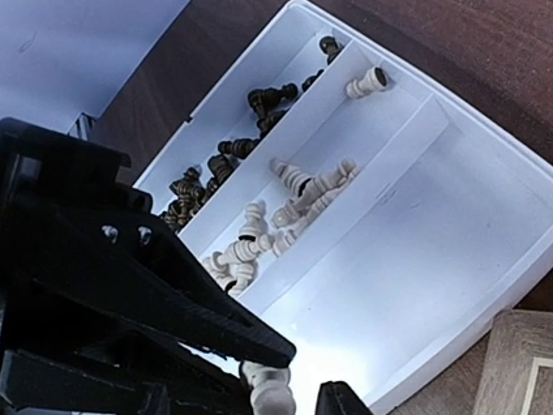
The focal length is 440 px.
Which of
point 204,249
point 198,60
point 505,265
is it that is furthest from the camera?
point 198,60

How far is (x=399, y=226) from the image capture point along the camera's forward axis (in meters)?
0.25

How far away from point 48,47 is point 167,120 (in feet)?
0.86

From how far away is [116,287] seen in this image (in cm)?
11.0

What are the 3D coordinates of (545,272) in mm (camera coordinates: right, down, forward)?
(130, 33, 186)

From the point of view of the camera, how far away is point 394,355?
0.737ft

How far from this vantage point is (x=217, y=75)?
43.2 centimetres

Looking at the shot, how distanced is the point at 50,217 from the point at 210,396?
67mm

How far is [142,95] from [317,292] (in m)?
0.37

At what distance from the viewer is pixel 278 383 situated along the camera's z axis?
0.11m

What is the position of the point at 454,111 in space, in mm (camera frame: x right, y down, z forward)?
(96, -49, 220)

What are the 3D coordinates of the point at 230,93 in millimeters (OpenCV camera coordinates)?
(-38, -94, 356)

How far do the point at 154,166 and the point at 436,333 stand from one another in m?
0.27

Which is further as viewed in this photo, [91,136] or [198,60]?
[91,136]

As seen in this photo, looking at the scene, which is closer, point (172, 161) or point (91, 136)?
point (172, 161)

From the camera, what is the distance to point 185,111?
17.54 inches

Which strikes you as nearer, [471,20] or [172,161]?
[471,20]

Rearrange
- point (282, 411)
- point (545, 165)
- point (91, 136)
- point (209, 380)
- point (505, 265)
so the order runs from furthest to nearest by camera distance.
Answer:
point (91, 136), point (505, 265), point (545, 165), point (209, 380), point (282, 411)

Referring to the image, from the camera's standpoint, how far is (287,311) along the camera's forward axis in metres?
0.28

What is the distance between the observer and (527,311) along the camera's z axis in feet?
0.57

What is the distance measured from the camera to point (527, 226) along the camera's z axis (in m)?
0.20

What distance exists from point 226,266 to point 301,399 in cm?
11.3

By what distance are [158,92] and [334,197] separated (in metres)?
0.32
